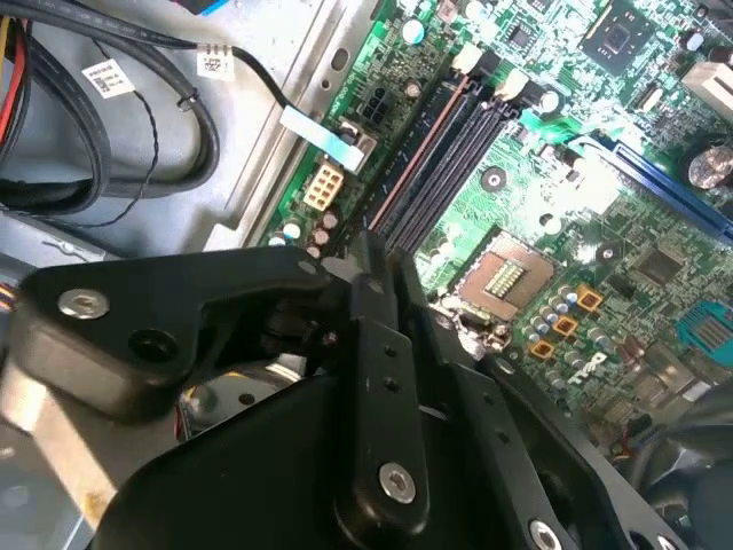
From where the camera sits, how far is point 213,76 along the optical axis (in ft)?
0.56

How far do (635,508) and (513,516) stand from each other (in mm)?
36

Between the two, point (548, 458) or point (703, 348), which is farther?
point (703, 348)

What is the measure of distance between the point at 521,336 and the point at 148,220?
0.681ft

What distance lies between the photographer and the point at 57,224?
0.22 meters

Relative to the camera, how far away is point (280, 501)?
61 millimetres

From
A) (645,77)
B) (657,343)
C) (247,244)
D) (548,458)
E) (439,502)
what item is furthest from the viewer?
(657,343)

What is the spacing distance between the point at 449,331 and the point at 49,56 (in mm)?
171

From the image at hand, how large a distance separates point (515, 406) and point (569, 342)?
0.17 m

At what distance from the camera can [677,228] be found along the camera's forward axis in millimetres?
225

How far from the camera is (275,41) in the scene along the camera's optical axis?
19.2 centimetres

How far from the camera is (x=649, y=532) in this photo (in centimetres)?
7.8

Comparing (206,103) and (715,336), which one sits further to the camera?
(715,336)

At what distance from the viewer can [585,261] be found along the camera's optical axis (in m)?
0.23

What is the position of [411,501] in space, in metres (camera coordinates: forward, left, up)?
(0.061, -0.006, -0.031)

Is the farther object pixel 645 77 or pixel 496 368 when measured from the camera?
pixel 645 77

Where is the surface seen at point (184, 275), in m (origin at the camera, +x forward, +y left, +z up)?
(0.086, 0.034, 0.000)

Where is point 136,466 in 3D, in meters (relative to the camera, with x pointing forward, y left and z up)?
(0.061, 0.031, -0.026)

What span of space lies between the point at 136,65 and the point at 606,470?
21.7cm

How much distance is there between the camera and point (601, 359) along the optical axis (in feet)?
0.87

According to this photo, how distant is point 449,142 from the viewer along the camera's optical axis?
0.635 ft

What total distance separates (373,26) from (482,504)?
0.17 metres

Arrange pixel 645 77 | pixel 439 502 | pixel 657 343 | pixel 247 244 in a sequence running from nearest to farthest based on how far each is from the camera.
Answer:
1. pixel 439 502
2. pixel 645 77
3. pixel 247 244
4. pixel 657 343
